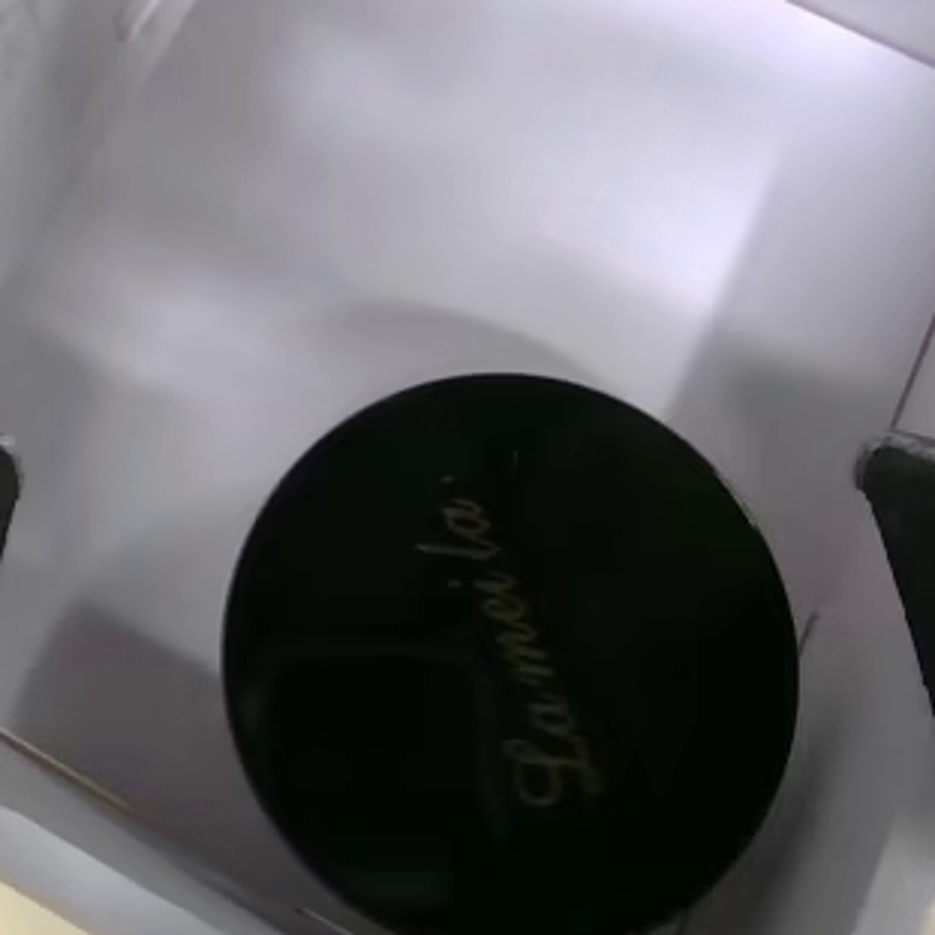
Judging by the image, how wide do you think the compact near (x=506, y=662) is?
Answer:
4.2 cm.
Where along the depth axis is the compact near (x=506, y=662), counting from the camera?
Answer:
8.5 cm.
